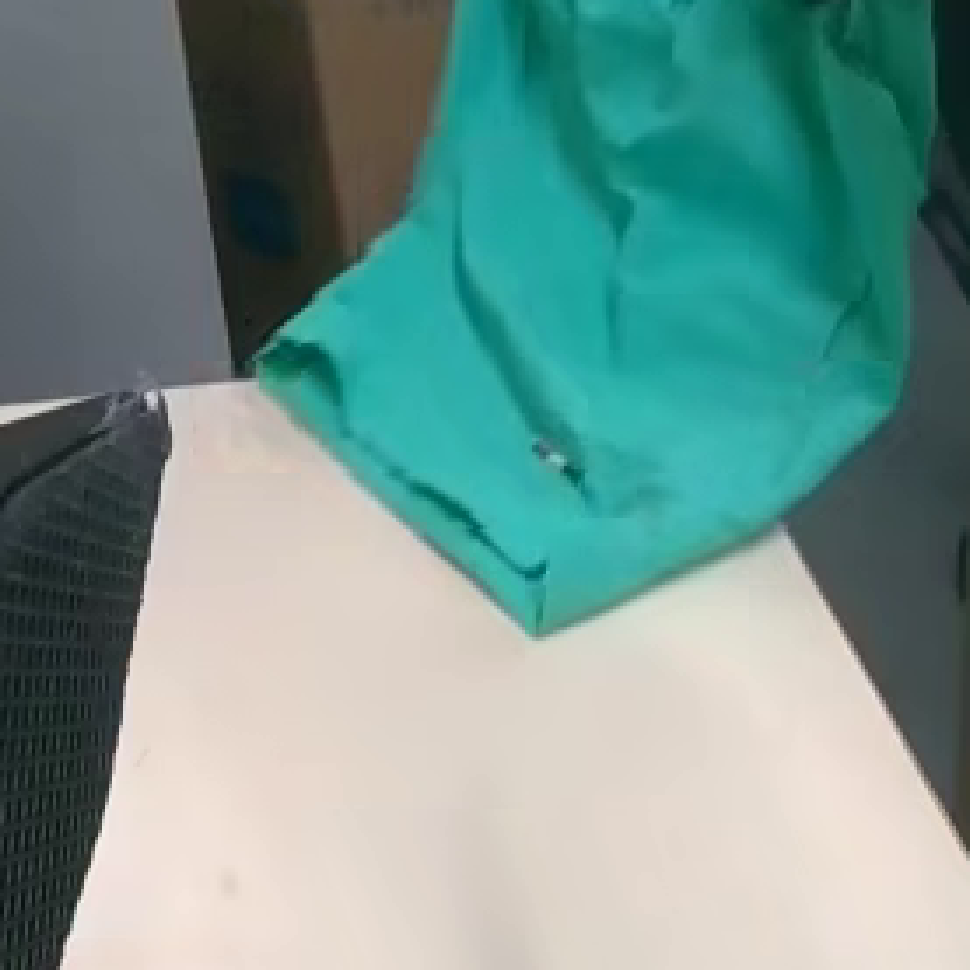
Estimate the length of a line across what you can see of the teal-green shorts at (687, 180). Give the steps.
Physical size ≈ 18.2 cm
Edge pixels: (442, 79), (907, 272)
Size in the image = √((907 − 442)² + (272 − 79)²) = 503 px
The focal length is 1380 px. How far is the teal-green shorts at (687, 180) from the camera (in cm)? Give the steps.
Distance from the camera = focal length × physical size ÷ size in the image = 1380 × 18.2 ÷ 503 = 49.9 cm
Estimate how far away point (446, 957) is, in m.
0.285
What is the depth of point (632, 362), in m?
0.484
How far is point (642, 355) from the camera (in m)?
0.484
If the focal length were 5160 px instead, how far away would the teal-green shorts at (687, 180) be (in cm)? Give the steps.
Distance from the camera = focal length × physical size ÷ size in the image = 5160 × 18.2 ÷ 503 = 186.7 cm
